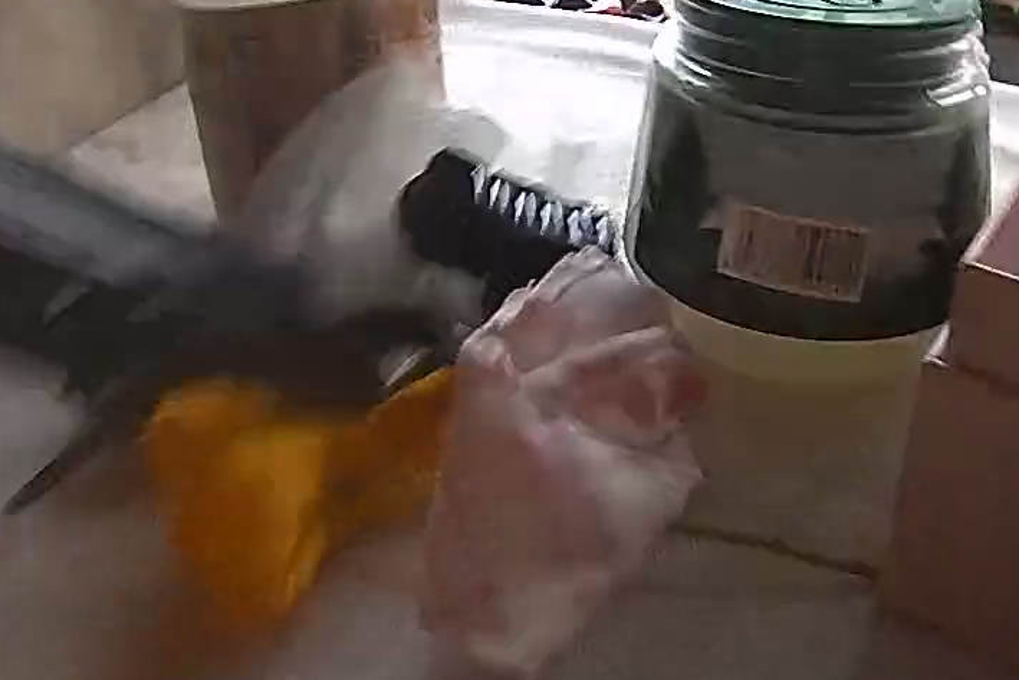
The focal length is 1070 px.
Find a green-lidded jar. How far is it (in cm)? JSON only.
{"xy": [814, 180], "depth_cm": 19.9}
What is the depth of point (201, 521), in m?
0.17
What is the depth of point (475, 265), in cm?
22.8
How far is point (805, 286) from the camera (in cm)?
21.1
